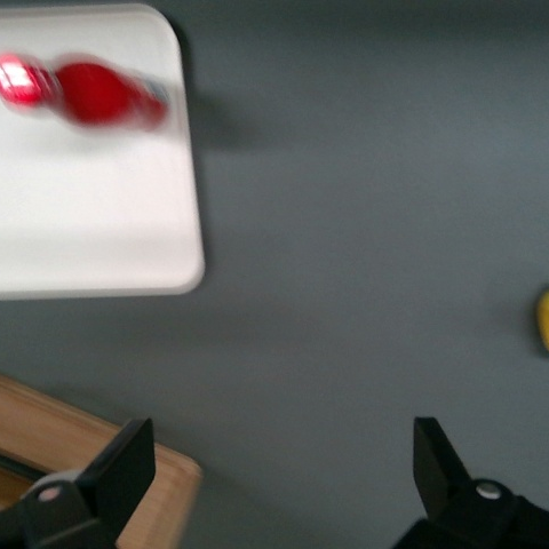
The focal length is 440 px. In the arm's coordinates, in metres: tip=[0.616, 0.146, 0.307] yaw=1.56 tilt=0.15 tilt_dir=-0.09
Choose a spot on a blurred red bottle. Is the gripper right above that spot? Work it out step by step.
Blurred red bottle: at (89, 92)
Where the gripper would land: (301, 241)
Offset right in the image ≈ -0.136 m
Offset up in the image ≈ 0.134 m
Image right, in the arm's axes = (cos(yaw), sin(yaw)) = (cos(1.56), sin(1.56)) = (0.011, 1.000)
Image up, in the arm's axes = (-sin(yaw), cos(yaw)) = (-1.000, 0.011)
Move = offset right × image right + offset up × image up = -0.136 × (0.011, 1.000) + 0.134 × (-1.000, 0.011) = (-0.135, -0.135) m
Goal = tip + move = (0.616, 0.146) + (-0.135, -0.135) = (0.481, 0.011) m
Length of the move = √((-0.135)² + (-0.135)²) = 0.191 m
Lined up (within 0.02 m)? 0.191 ≥ 0.02, so no
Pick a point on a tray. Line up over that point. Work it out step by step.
Tray: at (61, 219)
Where the gripper would land: (301, 241)
Offset right in the image ≈ -0.246 m
Offset up in the image ≈ 0.029 m
Image right, in the arm's axes = (cos(yaw), sin(yaw)) = (cos(1.56), sin(1.56)) = (0.011, 1.000)
Image up, in the arm's axes = (-sin(yaw), cos(yaw)) = (-1.000, 0.011)
Move = offset right × image right + offset up × image up = -0.246 × (0.011, 1.000) + 0.029 × (-1.000, 0.011) = (-0.032, -0.246) m
Goal = tip + move = (0.616, 0.146) + (-0.032, -0.246) = (0.584, -0.100) m
Length of the move = √((-0.032)² + (-0.246)²) = 0.248 m
Lined up before moving (within 0.02 m)? 0.248 ≥ 0.02, so no
